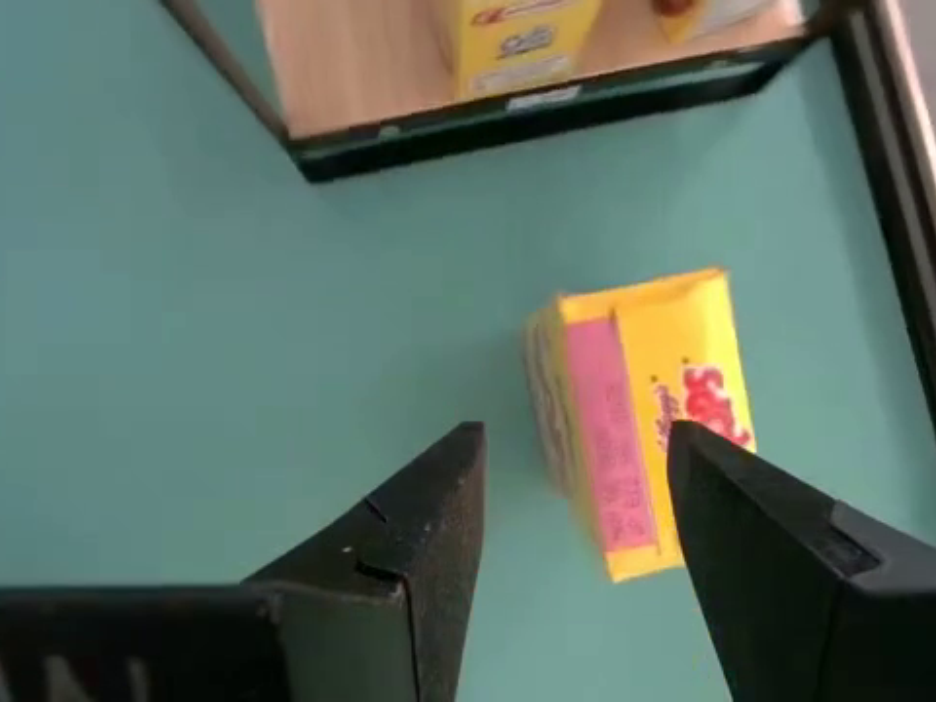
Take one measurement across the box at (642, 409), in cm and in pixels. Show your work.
Actual size: about 6.7 cm
Endpoints: (620, 289), (671, 566)
Size in pixels = sqrt((671 - 620)^2 + (566 - 289)^2) = 282 px
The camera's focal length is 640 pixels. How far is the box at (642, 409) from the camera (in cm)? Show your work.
Depth = focal length * actual size / size in pixels = 640 * 6.7 / 282 = 15.2 cm
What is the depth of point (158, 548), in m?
0.249
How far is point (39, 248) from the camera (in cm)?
24.8
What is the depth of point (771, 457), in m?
0.280
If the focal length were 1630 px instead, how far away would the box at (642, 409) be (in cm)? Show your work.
Depth = focal length * actual size / size in pixels = 1630 * 6.7 / 282 = 38.7 cm
